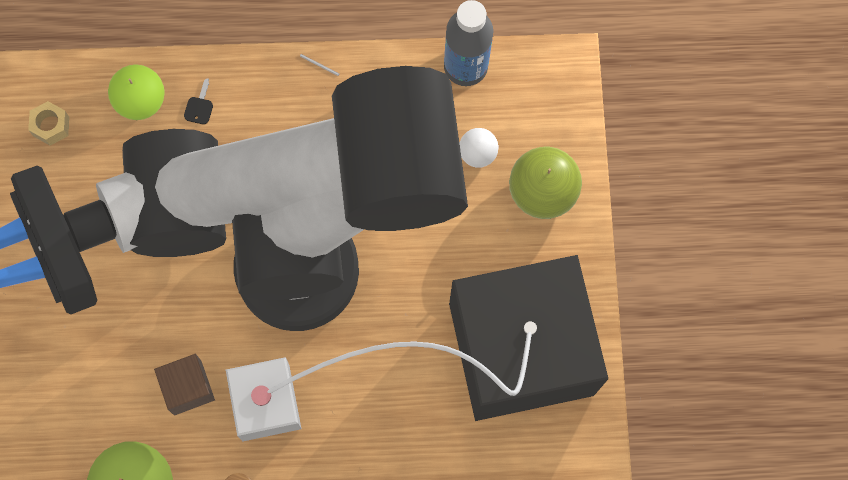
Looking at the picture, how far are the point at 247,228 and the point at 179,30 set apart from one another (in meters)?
1.05

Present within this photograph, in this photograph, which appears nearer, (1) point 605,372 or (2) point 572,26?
(1) point 605,372

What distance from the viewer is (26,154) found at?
151.5 cm

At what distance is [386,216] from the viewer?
1.12 metres

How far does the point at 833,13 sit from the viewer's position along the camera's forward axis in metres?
2.29

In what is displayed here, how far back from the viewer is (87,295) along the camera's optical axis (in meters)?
1.38

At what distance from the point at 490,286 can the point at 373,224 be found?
25.4 cm

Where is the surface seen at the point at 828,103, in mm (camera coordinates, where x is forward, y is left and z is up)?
(2249, -657, 222)

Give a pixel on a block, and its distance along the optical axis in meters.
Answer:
(184, 384), 1.406 meters

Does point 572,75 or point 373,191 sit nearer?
point 373,191

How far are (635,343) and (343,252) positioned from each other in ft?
2.67

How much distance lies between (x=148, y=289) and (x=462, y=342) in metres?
0.34

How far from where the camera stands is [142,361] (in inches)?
57.35

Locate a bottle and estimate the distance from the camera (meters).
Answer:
(468, 44), 1.441 meters

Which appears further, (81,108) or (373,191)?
(81,108)

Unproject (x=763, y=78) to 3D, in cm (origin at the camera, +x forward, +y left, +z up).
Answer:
(225.9, -55.4, 26.3)

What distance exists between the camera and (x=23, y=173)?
141.2cm

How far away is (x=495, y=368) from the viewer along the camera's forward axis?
1.34 metres

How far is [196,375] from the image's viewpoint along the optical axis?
140.8 centimetres
